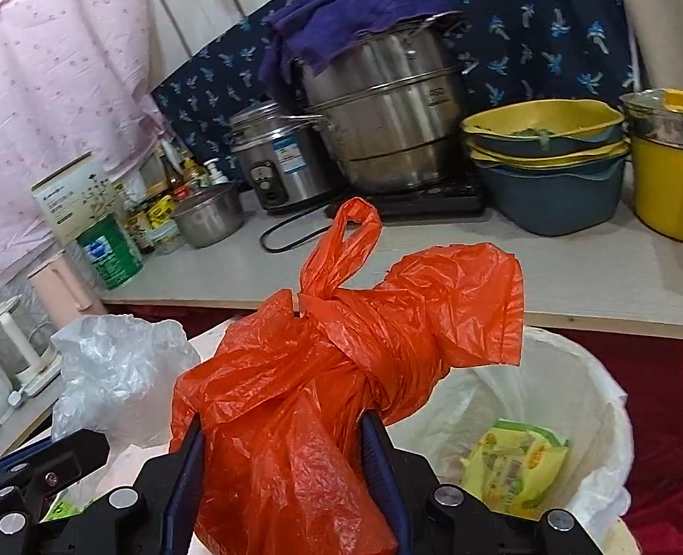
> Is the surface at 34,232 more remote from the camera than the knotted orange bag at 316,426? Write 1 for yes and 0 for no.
1
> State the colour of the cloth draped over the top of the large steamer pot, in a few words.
Purple
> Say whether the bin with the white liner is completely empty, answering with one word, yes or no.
No
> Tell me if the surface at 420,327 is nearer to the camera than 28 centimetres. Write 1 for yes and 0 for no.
1
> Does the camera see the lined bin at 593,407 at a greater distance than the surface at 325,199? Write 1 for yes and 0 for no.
0
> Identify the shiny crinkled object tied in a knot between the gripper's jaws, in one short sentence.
It is a tied orange-red plastic bag.
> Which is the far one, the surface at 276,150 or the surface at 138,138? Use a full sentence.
Of the surface at 276,150 and the surface at 138,138, the camera is farther from the surface at 138,138.
